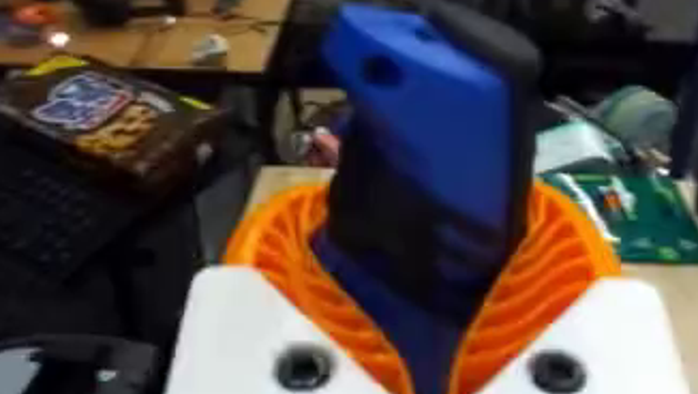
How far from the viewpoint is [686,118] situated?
228.5cm

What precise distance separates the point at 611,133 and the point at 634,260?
1.209 feet

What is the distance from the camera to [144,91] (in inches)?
37.21

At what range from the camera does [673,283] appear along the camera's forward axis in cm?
76.4

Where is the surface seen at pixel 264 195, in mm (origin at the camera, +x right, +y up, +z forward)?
(-94, 2, 895)

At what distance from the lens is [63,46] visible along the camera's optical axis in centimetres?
149.7

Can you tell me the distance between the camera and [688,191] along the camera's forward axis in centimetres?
89.4

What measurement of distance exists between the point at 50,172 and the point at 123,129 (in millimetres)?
105

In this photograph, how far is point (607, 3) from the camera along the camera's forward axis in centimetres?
281.3

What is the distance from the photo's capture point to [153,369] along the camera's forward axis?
15.95 inches

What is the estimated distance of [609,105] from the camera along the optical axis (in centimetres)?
116.0

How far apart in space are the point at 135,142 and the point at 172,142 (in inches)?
1.69

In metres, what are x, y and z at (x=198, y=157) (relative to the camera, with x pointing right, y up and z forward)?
(-0.168, 0.045, 0.893)

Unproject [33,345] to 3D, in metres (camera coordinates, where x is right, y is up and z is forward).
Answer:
(-0.161, -0.076, 0.419)

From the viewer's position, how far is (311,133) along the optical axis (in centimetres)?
115.5
